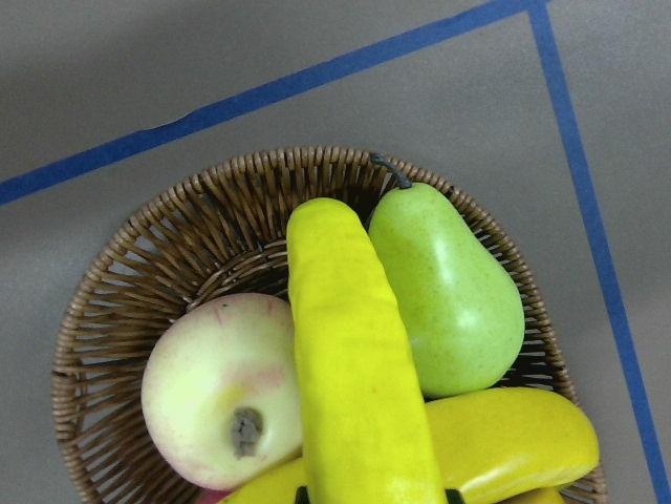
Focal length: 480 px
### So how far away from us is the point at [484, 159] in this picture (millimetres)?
The camera is 256 millimetres from the point at [484, 159].

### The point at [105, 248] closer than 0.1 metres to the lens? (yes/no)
no

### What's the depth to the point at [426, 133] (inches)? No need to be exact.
The depth is 10 inches.

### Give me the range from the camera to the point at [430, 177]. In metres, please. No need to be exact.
Around 0.22 metres.

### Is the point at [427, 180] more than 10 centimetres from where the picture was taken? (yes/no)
yes

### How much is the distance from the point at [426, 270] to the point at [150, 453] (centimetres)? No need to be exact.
Best guess: 16 centimetres.

